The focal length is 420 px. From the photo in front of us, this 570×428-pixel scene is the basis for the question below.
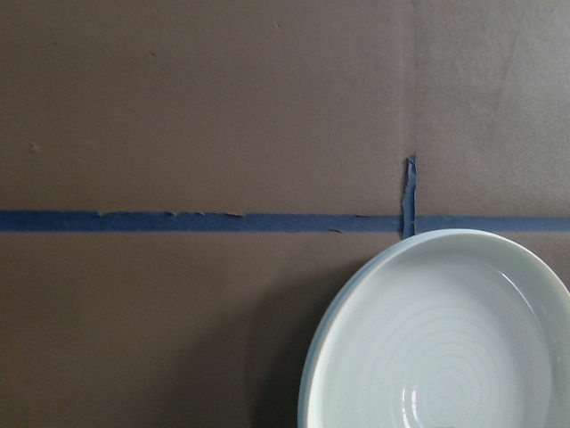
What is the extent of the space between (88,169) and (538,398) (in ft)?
0.90

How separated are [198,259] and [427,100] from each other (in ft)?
0.52

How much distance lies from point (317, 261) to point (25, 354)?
0.14 m

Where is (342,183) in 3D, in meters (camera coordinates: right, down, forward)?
(0.031, -0.021, 0.228)

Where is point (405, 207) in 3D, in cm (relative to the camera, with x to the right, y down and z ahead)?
(6.9, -0.8, 23.9)

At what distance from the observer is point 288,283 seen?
218mm

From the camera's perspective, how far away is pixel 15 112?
185mm

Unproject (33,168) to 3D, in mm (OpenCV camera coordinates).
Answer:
(-112, -24, 186)

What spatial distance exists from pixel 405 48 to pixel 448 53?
0.03 m

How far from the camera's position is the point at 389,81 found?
0.778ft

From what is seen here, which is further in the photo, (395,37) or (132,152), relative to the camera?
(395,37)

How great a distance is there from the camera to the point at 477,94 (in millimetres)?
254

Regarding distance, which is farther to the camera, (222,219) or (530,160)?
(530,160)

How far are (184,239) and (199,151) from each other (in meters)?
0.04

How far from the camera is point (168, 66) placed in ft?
0.67

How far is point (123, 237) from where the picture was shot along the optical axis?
0.20 meters

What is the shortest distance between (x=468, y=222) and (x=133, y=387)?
203 mm

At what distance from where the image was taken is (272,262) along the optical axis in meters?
0.22

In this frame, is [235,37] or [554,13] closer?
[235,37]

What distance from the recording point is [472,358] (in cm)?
23.6

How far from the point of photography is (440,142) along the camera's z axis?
0.25 metres
